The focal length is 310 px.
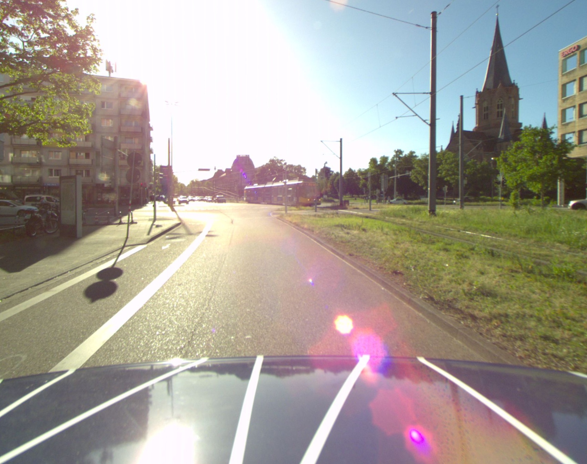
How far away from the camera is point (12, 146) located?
1618 inches

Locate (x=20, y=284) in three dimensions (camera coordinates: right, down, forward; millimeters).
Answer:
(-5484, 1050, 5837)

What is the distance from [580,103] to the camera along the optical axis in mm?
44393

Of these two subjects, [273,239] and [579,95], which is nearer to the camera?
[273,239]

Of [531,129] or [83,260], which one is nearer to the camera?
[83,260]

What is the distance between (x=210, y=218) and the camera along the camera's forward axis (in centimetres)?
2161

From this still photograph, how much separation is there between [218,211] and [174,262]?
21723 mm

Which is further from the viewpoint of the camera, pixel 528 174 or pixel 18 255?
pixel 528 174

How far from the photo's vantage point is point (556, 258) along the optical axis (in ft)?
27.9

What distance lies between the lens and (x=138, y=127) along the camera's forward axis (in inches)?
1865

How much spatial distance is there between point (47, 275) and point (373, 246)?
8.60 metres

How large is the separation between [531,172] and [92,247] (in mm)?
19714

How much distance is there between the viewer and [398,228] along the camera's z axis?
15296mm

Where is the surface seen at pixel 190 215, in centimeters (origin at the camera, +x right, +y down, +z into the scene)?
(-824, -129, 2398)

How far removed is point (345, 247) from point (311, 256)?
51.0 inches

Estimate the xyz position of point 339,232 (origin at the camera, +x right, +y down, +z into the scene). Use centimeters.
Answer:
(175, -5, 1279)

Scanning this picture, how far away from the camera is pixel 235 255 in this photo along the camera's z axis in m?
8.76

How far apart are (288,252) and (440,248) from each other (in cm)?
435

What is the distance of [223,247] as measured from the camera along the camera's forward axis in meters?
10.1

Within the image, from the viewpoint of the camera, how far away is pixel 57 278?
636cm

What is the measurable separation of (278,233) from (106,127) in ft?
154

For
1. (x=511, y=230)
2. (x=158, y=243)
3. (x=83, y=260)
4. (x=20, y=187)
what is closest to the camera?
(x=83, y=260)

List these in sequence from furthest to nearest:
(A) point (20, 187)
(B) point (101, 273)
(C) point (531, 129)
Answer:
(A) point (20, 187) → (C) point (531, 129) → (B) point (101, 273)
